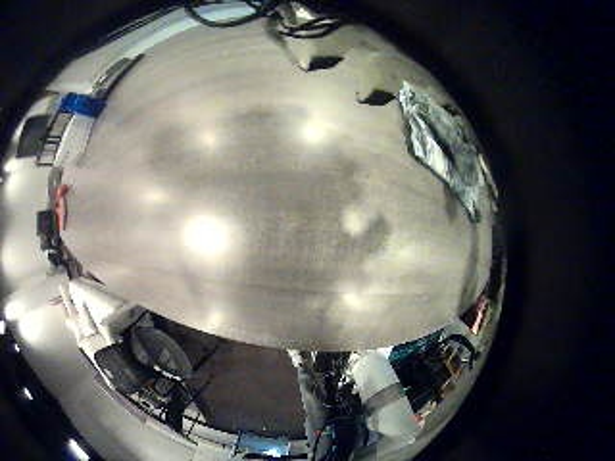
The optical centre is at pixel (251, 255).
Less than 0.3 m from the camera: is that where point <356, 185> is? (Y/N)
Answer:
Y.
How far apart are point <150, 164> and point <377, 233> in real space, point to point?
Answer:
Approx. 0.330 m.
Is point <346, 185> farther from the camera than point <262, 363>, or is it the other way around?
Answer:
Point <262, 363>.
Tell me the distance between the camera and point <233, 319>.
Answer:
Approx. 0.193 m.
